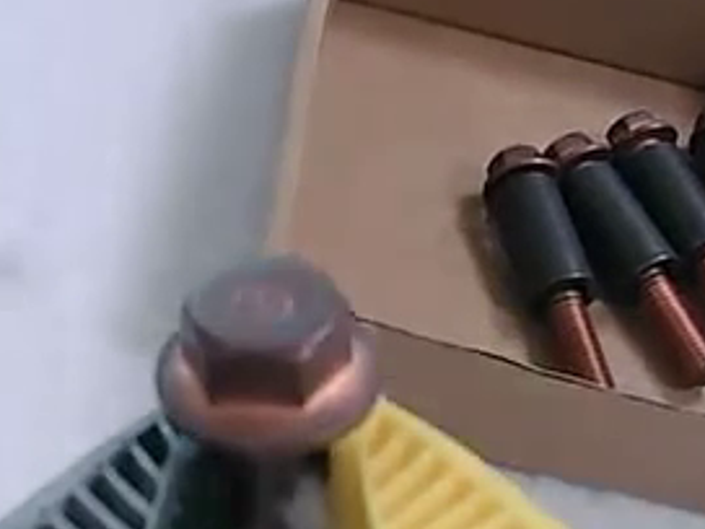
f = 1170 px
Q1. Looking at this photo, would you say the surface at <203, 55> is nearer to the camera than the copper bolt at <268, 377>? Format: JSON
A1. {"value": false}

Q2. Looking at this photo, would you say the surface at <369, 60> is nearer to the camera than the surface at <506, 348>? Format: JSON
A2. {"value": false}

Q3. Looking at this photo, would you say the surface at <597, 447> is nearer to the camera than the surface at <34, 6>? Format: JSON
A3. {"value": true}

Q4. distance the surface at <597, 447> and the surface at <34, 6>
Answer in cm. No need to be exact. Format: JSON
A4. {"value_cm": 19}

